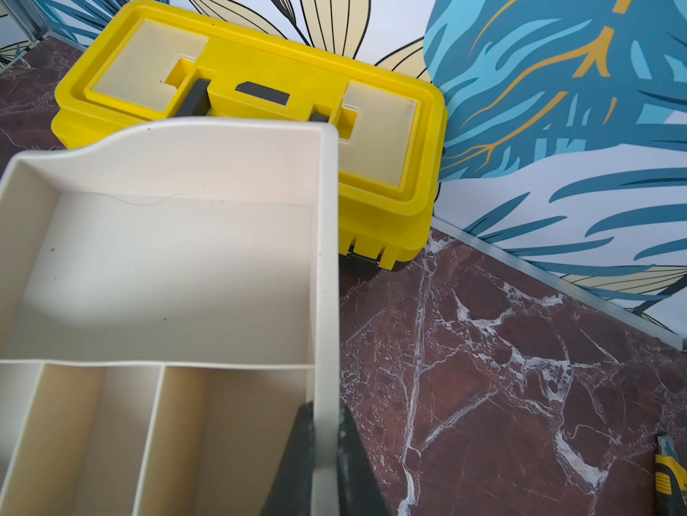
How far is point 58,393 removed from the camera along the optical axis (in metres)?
0.11

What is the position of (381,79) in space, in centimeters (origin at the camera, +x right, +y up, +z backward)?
(3.6, 16.1, -28.2)

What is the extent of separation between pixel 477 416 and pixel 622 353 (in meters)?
0.23

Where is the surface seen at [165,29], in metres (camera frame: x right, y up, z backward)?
(-0.178, 0.212, -0.272)

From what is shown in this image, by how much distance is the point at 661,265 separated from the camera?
0.39 meters

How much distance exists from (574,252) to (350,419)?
0.47 metres

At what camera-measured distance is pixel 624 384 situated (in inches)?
16.48

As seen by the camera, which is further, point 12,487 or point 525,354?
point 525,354

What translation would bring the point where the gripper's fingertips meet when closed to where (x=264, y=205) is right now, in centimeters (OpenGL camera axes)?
(-3.8, 7.7, -6.5)

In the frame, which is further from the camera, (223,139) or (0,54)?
(0,54)

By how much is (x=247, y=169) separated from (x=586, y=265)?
19.49 inches

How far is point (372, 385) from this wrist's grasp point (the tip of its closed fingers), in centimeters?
29.0

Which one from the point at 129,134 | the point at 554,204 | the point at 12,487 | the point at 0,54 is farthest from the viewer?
the point at 0,54

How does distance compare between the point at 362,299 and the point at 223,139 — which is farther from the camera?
the point at 362,299

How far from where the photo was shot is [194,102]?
0.25m

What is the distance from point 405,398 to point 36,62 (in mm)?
765

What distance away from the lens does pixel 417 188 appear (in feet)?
0.81

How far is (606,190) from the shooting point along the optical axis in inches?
13.31

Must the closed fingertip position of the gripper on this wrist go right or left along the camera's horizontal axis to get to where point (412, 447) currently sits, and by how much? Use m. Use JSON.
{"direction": "right", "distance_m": 0.087}

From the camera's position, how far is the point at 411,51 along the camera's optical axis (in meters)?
0.30

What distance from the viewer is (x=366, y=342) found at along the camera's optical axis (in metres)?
0.38

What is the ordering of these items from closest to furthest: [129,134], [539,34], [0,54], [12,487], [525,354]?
[12,487] → [129,134] → [539,34] → [525,354] → [0,54]

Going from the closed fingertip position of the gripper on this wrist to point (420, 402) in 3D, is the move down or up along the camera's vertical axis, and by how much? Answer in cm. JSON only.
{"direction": "down", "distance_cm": 11.7}

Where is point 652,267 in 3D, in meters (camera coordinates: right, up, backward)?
(0.387, -0.011, -0.397)

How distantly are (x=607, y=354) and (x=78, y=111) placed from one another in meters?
0.66

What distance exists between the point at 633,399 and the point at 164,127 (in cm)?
58.9

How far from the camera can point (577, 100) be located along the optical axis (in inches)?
10.95
